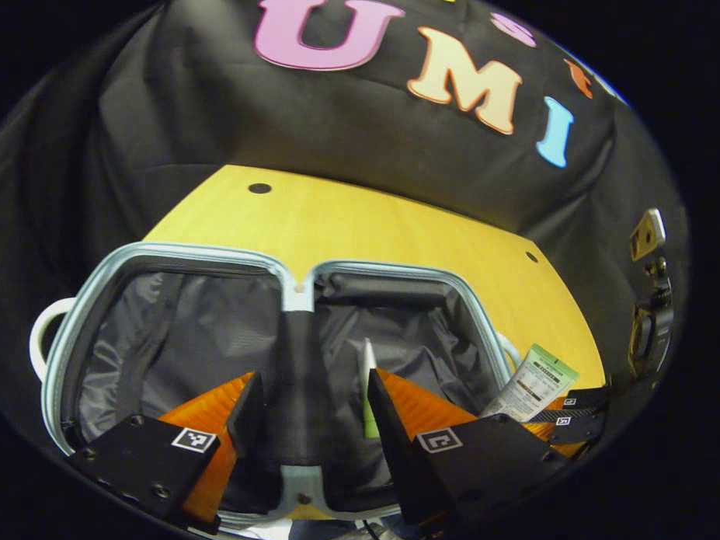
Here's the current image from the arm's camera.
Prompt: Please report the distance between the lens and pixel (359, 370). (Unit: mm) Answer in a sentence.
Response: The camera is separated from pixel (359, 370) by 250 millimetres.

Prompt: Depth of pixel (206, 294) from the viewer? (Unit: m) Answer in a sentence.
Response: The z-distance from the camera to pixel (206, 294) is 0.225 metres.

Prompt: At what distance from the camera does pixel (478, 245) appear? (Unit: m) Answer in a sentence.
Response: The depth of pixel (478, 245) is 0.605 metres.

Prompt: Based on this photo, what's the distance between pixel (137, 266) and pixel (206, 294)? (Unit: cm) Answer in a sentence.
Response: The distance separating pixel (137, 266) and pixel (206, 294) is roughly 10.3 centimetres.

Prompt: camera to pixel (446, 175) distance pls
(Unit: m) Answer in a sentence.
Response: From the viewpoint of this photo, pixel (446, 175) is 0.608 metres away.

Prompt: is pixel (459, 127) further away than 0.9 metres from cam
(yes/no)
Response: no

